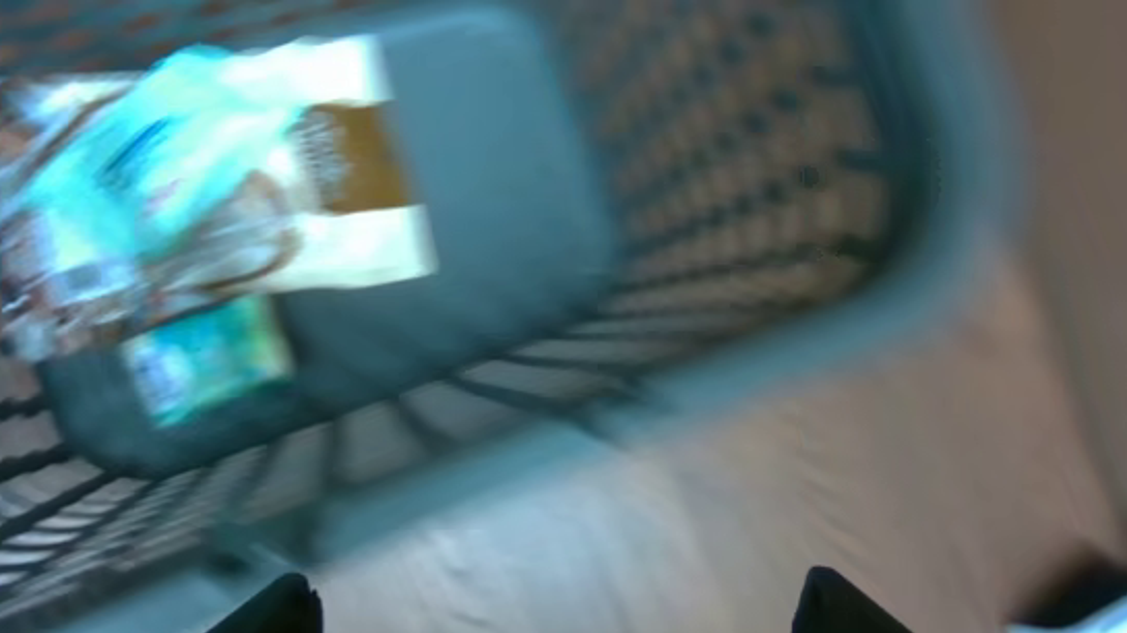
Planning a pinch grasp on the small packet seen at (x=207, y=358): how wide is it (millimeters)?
51 millimeters.
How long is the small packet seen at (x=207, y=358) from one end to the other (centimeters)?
8.0 centimeters.
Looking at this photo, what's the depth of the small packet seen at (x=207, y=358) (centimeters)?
37.0 centimeters.
